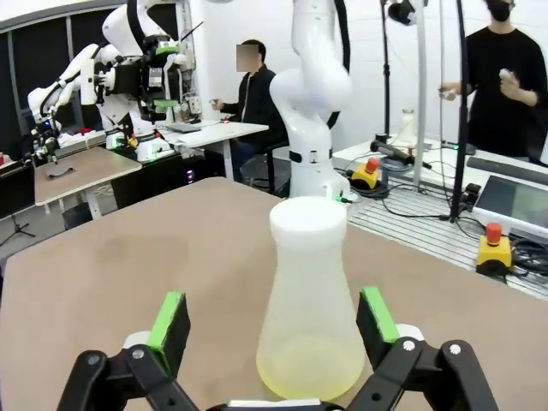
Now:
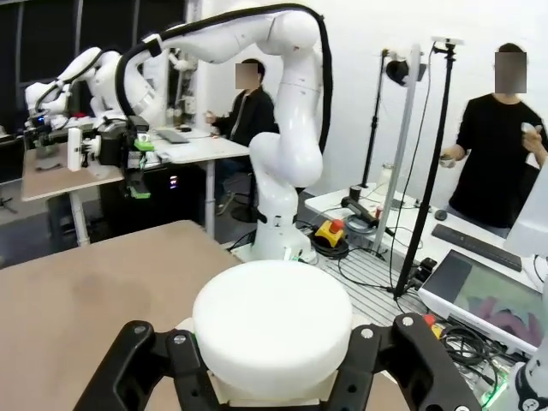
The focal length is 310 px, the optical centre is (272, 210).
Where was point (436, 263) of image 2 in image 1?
[480, 187]
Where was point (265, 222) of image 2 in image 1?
[299, 161]
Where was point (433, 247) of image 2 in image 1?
[473, 175]
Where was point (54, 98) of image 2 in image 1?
[57, 97]
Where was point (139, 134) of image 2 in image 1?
[161, 42]
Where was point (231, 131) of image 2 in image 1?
[242, 114]
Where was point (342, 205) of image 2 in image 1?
[372, 150]
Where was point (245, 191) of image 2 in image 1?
[264, 176]
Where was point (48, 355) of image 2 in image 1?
[65, 323]
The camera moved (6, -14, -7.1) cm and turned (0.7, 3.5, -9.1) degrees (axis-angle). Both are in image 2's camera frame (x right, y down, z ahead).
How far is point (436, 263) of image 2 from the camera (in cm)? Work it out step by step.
Same point in image 1: (480, 187)
Lens distortion: too large to triangulate
Depth ≈ 93.3 cm
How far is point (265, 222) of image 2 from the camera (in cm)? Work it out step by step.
Same point in image 1: (299, 161)
Lens distortion: small
With the camera's turn undone = (299, 161) rotated by (-0.7, -3.5, 9.1) degrees = (287, 168)
Disparity in y = 168 - 222 = -54 px
Pixels from centre = 168 - 210 = -42 px
Depth = (focal length · move down - pixels from centre · move ahead) / disparity = (310 · (-14) - (-42) · (-7.1)) / (-54) = (-4340 - 298.2) / (-54) = -4638.2 / (-54) = 85.9 cm
